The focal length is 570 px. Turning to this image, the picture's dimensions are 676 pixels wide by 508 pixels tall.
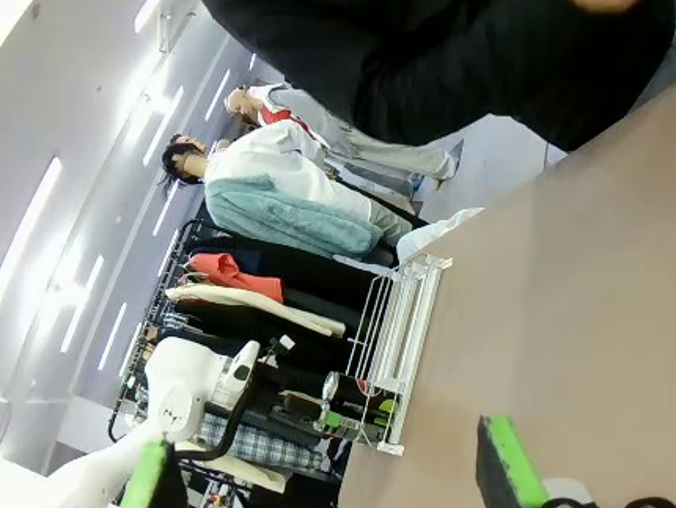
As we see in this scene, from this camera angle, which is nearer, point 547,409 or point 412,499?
point 547,409

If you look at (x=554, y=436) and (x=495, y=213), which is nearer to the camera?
(x=554, y=436)

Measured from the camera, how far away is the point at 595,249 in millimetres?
611

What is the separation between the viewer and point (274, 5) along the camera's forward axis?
2.036 feet

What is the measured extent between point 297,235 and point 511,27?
1.50 metres

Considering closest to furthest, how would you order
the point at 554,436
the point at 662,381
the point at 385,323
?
1. the point at 662,381
2. the point at 554,436
3. the point at 385,323

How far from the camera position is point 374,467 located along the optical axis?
0.98 m

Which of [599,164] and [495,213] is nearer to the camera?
[599,164]

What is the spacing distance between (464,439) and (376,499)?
0.28m

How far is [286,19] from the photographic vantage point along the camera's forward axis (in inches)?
24.39

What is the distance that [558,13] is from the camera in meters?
0.49

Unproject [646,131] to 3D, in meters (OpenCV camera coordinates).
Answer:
(0.352, -0.139, 0.573)

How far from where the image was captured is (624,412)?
482mm

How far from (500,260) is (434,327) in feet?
0.67

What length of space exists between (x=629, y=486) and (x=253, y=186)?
1640 millimetres

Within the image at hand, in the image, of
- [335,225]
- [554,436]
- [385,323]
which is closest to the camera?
[554,436]

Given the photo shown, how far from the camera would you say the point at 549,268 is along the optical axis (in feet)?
2.26

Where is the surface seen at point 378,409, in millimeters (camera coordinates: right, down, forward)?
(74, 288, 1024)

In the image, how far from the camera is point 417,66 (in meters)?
0.60

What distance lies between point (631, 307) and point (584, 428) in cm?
13.3

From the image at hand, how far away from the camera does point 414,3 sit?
0.61 meters

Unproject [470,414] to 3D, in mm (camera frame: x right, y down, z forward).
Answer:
(184, 223, 755)

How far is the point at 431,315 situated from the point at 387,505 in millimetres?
339
